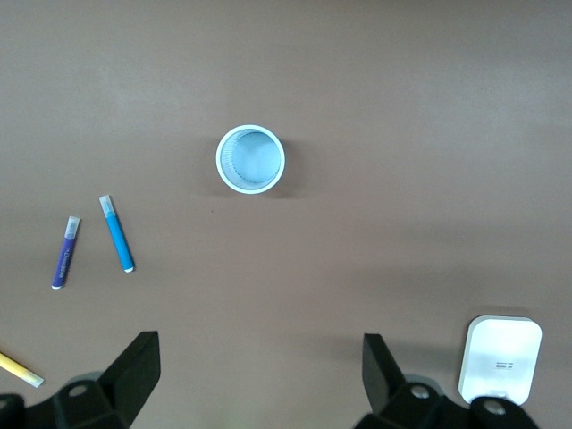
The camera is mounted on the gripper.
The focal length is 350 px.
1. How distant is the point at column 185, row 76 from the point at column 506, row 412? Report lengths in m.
Just about 0.551 m.
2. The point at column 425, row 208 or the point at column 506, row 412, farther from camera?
The point at column 425, row 208 is further.
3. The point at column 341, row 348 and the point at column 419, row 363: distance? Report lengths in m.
Around 0.142 m.
